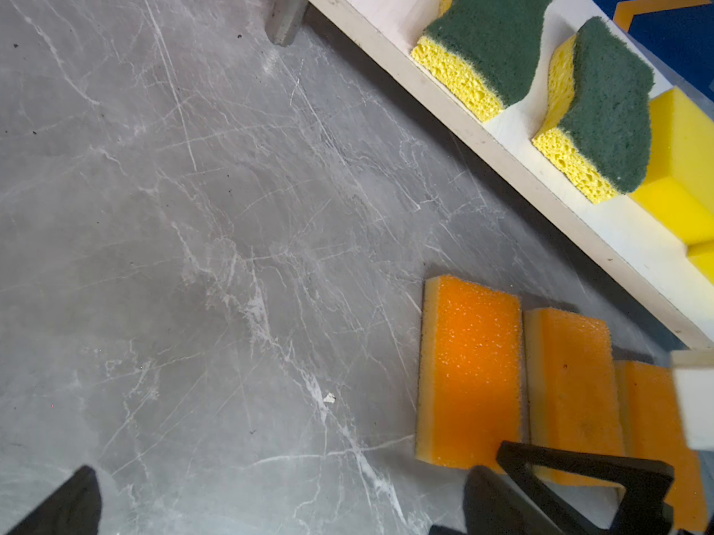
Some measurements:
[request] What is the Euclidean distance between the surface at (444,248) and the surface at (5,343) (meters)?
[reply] 0.285
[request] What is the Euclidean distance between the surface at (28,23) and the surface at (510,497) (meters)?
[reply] 0.305
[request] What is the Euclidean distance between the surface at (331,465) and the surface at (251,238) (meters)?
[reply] 0.139
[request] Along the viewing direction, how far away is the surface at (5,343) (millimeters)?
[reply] 155
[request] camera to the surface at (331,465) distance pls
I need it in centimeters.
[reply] 22.7
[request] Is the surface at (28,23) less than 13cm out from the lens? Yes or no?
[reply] no
